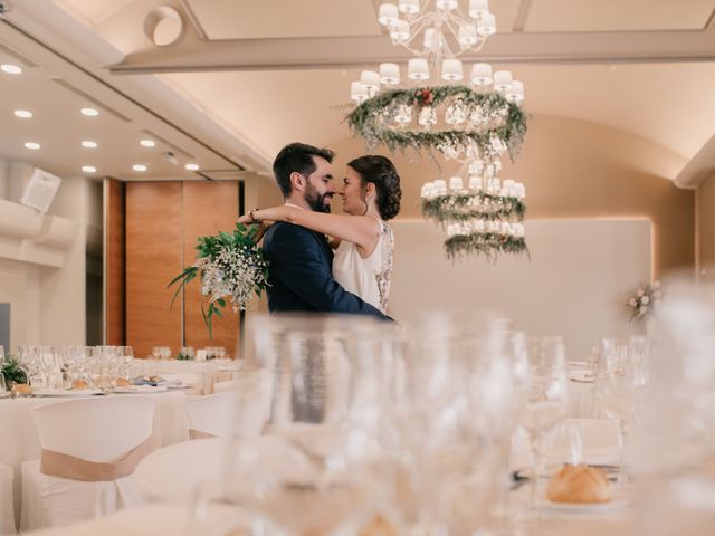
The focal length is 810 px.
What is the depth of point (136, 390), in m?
4.914
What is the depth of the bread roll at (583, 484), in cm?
124.3
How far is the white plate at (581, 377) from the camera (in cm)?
562.5
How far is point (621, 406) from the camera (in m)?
1.546
